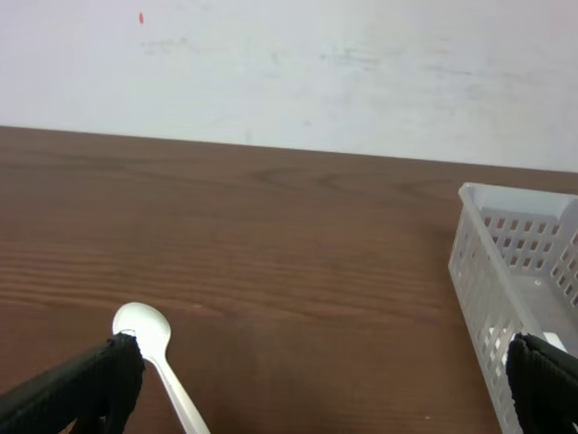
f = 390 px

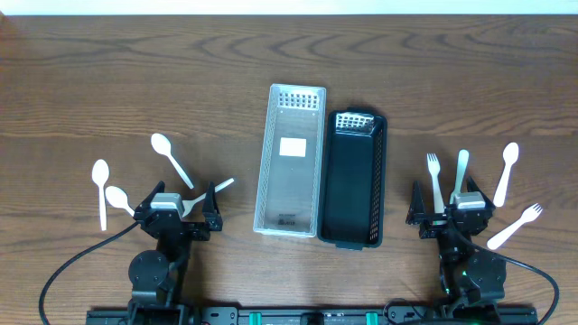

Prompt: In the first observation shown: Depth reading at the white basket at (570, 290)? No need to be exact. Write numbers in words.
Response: Thirty-four centimetres

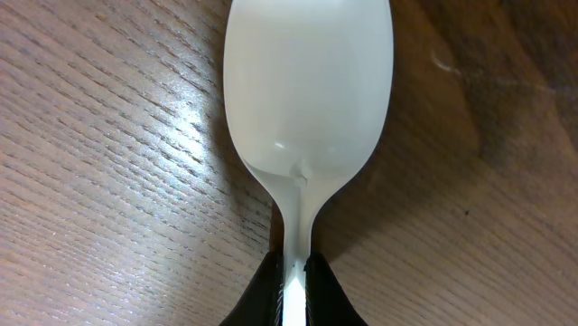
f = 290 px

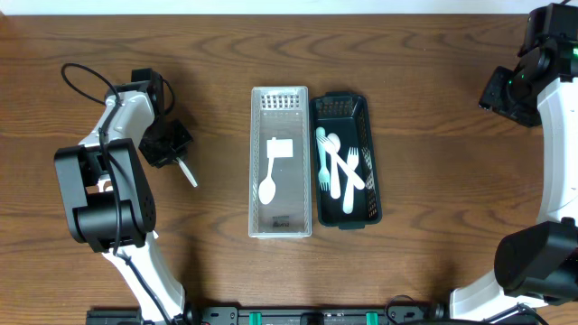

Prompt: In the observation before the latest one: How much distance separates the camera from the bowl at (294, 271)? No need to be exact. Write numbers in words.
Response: Ten centimetres

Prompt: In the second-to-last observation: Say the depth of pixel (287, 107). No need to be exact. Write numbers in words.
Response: Seven centimetres

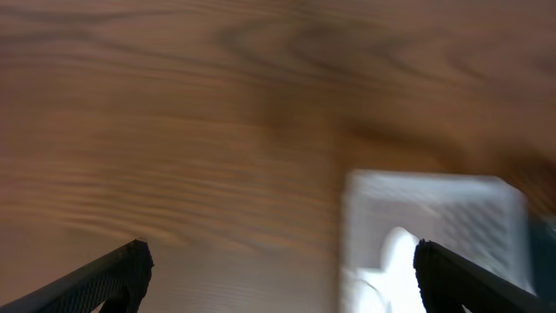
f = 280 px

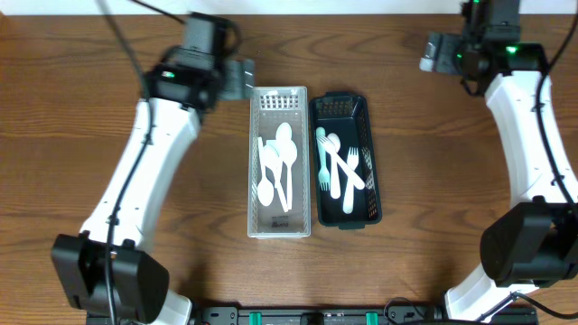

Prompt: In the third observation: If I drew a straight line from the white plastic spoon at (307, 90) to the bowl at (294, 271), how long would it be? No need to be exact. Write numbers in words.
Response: Six centimetres

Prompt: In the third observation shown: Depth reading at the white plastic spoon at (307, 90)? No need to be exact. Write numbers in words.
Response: Seven centimetres

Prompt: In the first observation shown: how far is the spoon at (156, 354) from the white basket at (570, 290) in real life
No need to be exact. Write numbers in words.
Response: Thirty-six centimetres

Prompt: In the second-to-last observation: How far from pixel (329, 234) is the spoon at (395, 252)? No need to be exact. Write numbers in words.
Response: Seven centimetres

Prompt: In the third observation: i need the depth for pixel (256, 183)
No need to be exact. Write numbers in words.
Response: Eight centimetres

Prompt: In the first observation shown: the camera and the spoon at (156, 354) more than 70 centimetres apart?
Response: No

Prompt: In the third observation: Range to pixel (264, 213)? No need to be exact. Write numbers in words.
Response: Nine centimetres

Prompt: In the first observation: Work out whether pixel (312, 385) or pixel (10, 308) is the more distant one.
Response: Pixel (10, 308)

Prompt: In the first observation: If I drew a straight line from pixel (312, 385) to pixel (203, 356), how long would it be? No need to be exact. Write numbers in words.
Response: Eight centimetres

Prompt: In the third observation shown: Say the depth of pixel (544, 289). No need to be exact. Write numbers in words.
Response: Eleven centimetres

